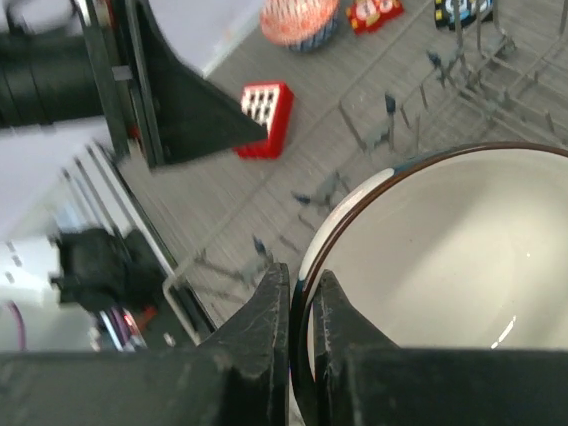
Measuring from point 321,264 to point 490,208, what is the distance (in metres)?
0.068

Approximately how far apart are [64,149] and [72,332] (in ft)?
1.007

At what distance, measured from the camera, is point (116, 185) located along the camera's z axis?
71.0cm

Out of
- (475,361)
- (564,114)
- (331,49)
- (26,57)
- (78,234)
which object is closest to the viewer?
(475,361)

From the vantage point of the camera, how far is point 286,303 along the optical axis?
0.107m

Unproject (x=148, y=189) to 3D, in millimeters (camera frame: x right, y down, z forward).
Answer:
(-207, -36, 680)

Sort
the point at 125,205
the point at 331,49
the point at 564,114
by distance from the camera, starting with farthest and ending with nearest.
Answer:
the point at 125,205 → the point at 331,49 → the point at 564,114

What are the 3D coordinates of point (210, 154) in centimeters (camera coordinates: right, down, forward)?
(-4.9, -4.0, 29.8)

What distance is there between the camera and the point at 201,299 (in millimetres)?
568

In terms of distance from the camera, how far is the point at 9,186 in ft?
2.401

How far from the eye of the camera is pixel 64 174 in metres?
0.776

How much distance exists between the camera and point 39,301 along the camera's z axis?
1.537ft

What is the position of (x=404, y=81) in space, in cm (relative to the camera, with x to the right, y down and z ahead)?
(15.2, -16.5, 53.7)

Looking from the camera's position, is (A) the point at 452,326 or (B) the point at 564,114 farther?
(B) the point at 564,114

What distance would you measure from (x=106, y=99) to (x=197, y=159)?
0.218 ft

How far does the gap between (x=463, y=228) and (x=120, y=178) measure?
66.1cm

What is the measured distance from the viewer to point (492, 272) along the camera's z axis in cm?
15.6

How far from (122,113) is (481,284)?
21.9 cm

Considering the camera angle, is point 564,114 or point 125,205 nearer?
point 564,114

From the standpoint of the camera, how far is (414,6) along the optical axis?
1.856 ft

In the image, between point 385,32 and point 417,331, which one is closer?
point 417,331

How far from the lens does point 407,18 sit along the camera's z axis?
566 millimetres

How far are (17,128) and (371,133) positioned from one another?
1.230 feet
